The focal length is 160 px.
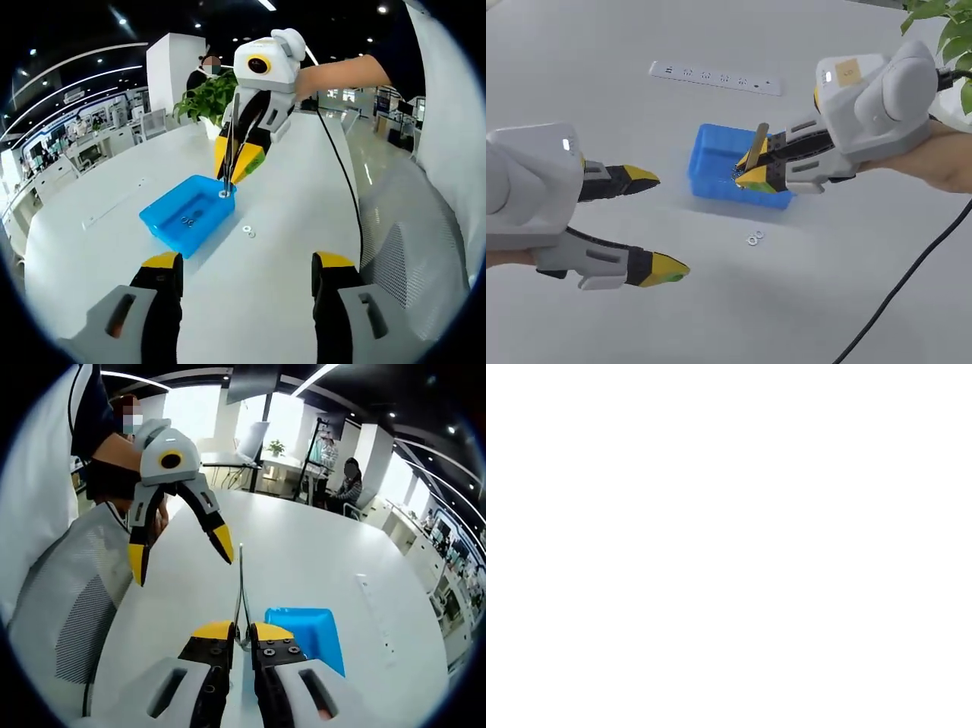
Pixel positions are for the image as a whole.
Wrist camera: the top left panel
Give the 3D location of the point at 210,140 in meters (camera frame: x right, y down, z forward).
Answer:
(-0.179, -0.206, 0.759)

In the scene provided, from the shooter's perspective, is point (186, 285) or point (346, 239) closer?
point (186, 285)

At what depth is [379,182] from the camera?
27.8 cm

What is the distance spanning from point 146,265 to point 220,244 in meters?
0.187

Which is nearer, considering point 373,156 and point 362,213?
point 362,213

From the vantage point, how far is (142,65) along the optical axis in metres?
3.135

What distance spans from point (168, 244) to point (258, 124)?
21.5 cm

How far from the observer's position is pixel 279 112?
0.171m

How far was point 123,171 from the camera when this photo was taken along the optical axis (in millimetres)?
526

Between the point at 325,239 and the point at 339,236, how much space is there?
0.030m

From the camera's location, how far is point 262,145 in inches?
6.52

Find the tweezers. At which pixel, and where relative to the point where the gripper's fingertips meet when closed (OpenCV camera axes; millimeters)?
(229, 145), offset (-22, -99, 55)

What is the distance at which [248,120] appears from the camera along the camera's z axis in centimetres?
19.3

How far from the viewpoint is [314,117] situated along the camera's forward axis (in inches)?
53.16

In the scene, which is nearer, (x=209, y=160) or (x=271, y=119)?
(x=271, y=119)

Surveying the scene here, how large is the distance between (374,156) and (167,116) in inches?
164.74

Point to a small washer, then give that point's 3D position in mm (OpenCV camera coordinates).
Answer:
(226, 194), at (-23, 14, 180)

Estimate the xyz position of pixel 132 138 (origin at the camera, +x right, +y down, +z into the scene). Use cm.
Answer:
(-182.1, -70.6, 202.6)

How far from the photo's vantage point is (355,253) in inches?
8.24
